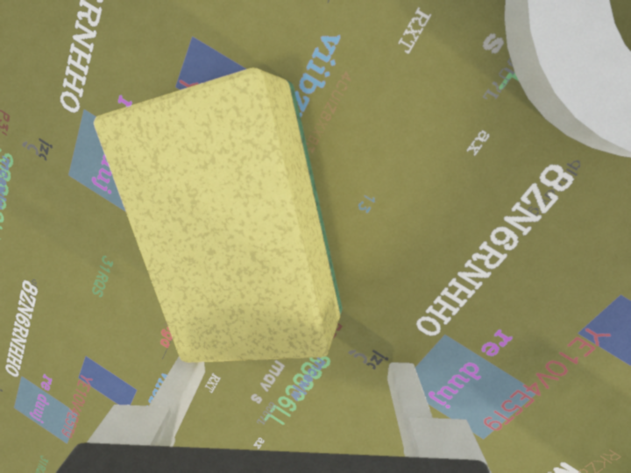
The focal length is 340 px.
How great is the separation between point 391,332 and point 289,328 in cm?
5.9

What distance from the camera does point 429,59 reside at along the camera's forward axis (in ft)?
0.429

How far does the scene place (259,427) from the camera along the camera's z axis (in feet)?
0.693

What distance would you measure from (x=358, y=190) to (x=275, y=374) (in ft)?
0.381

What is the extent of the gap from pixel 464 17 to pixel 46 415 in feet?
1.192

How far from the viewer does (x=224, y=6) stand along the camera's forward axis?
0.467 feet

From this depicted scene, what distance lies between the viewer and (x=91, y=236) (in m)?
0.197

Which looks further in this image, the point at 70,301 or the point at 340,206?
the point at 70,301

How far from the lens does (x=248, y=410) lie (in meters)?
0.209

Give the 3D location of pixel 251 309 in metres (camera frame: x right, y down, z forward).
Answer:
(-0.026, 0.030, 0.140)

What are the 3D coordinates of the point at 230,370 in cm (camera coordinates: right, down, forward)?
(-5.0, 7.9, 20.2)

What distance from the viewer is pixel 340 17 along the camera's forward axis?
134 mm

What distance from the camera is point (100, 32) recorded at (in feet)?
0.520

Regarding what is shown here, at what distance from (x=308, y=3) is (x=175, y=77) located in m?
0.067

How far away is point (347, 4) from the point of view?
13.2 centimetres

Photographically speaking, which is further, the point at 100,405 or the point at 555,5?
the point at 100,405

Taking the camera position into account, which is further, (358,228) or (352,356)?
(352,356)

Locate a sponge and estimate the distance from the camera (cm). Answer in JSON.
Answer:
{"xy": [228, 217], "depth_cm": 12.9}
